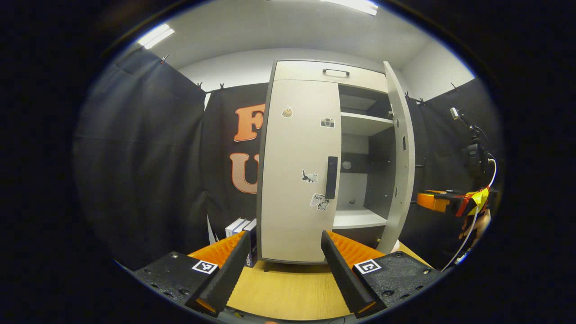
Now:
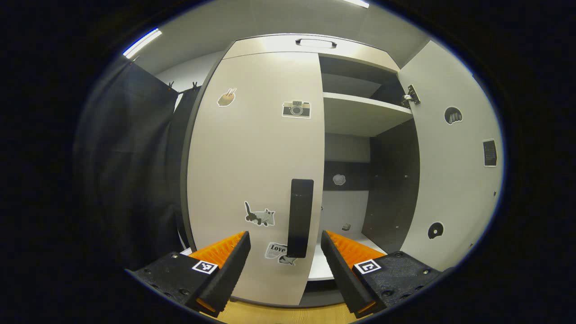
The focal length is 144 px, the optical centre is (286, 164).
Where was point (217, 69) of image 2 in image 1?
[273, 88]
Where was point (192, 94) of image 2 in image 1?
[221, 95]
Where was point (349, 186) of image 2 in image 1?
[354, 170]
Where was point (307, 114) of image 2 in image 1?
[332, 126]
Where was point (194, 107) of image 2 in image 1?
[264, 116]
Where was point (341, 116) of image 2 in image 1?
[349, 124]
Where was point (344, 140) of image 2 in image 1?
[352, 138]
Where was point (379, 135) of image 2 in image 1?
[374, 135]
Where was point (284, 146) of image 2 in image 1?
[322, 142]
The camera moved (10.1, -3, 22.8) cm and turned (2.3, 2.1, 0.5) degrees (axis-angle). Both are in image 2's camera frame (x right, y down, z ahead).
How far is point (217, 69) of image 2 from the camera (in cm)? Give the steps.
Match in image 1: (273, 88)
Lens distortion: too large to triangulate
Depth ≈ 25.5 cm
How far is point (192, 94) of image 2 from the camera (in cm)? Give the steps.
Match in image 1: (221, 95)
Lens distortion: too large to triangulate
Depth ≈ 81.0 cm
